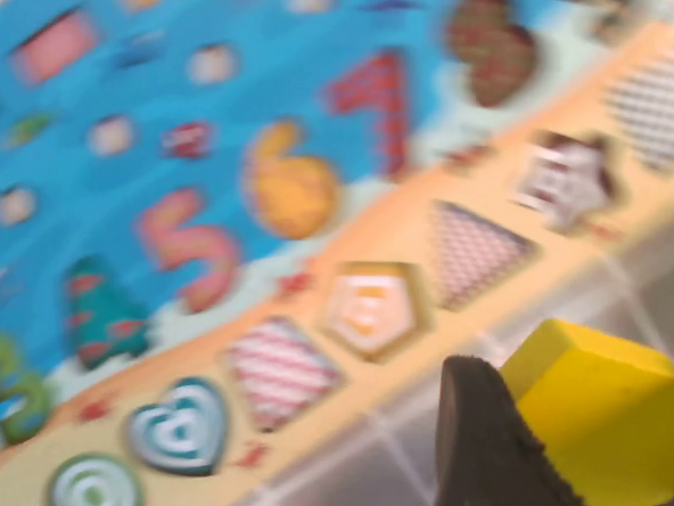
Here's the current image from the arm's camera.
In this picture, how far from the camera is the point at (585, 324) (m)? ~0.244 meters
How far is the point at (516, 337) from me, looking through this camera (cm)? ~24.5 centimeters
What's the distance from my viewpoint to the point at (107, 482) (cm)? ~24.7 centimeters
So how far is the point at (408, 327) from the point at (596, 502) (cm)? ~12.0 centimeters
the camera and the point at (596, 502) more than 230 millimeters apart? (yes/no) no
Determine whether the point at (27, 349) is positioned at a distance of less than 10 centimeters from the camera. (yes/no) no
